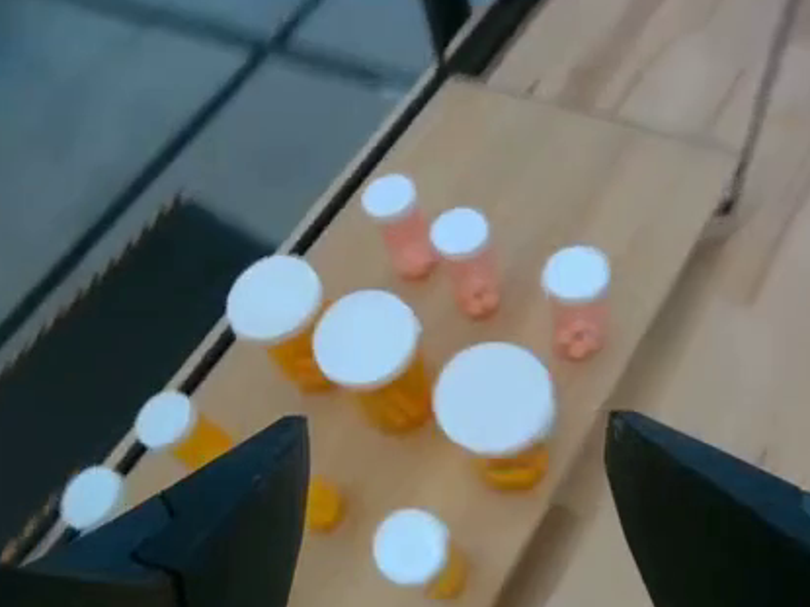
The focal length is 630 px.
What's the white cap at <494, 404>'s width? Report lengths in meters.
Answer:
Close to 0.045 meters.
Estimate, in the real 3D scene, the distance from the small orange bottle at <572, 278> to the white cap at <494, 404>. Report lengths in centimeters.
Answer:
It comes to 6.7 centimeters.
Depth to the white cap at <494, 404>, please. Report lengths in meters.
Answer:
I'd say 0.241 meters.
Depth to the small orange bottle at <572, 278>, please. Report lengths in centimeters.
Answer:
It's 26.6 centimeters away.
